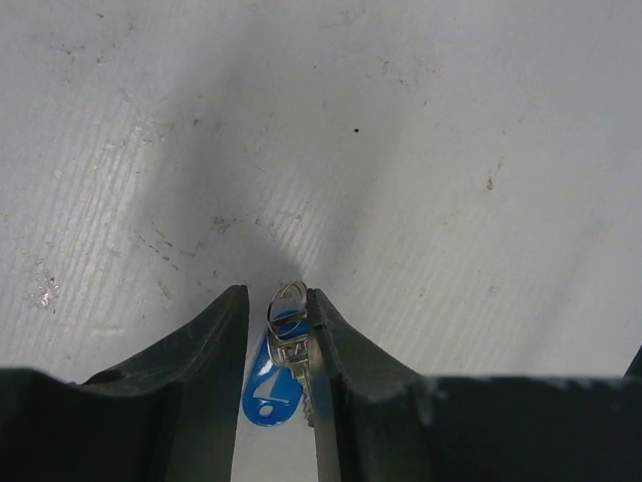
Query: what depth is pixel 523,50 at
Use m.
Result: That's 0.166 metres.
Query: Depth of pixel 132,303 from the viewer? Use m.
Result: It's roughly 0.145 metres from the lens.
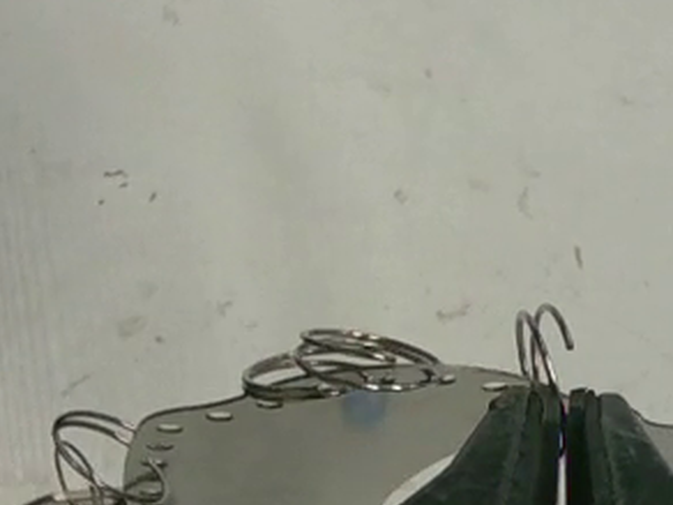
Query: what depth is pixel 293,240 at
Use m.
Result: That's 0.449 metres.
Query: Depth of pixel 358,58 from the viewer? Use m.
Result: It's roughly 0.504 metres from the lens.
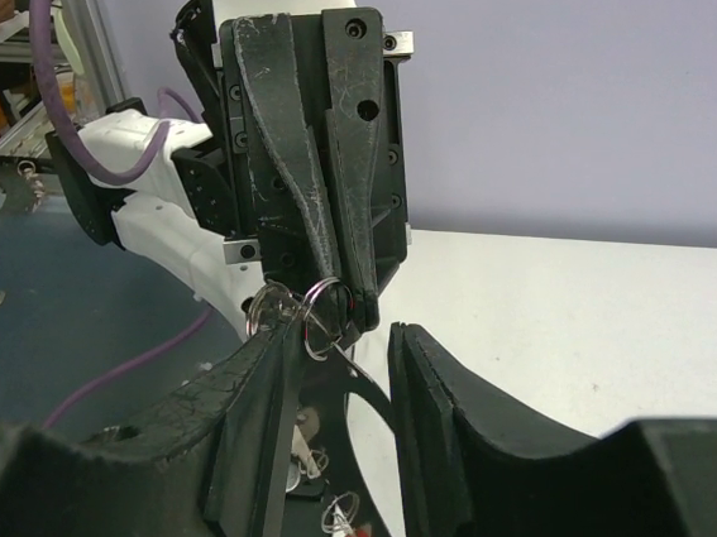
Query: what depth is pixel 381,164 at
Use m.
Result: That's 0.212 metres.
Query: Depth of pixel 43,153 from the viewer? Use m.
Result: It's roughly 0.840 metres from the lens.
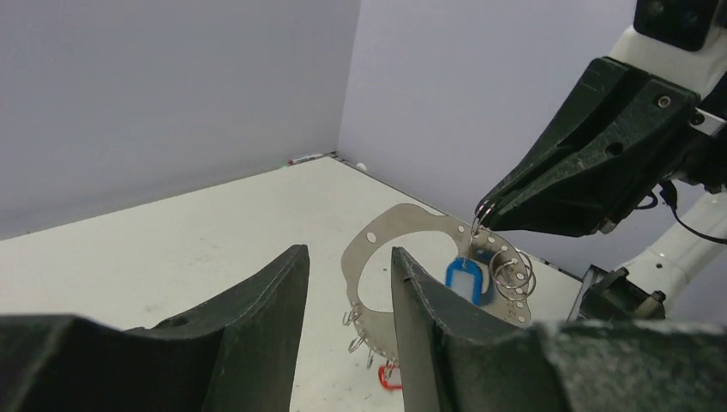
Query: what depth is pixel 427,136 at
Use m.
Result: That's 0.942 metres.
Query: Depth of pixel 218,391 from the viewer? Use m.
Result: It's roughly 0.061 metres from the lens.
